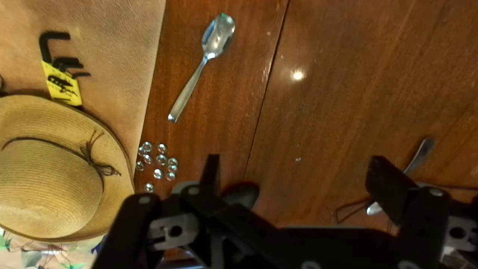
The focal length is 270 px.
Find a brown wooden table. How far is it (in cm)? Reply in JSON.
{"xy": [336, 93], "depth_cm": 43.4}
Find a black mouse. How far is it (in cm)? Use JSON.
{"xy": [242, 194], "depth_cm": 52.8}
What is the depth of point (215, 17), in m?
0.39
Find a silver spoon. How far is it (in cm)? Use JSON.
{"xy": [201, 63], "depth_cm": 42.7}
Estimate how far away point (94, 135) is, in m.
0.48
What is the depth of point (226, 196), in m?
0.54
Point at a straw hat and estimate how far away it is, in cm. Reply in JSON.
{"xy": [48, 179], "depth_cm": 42.8}
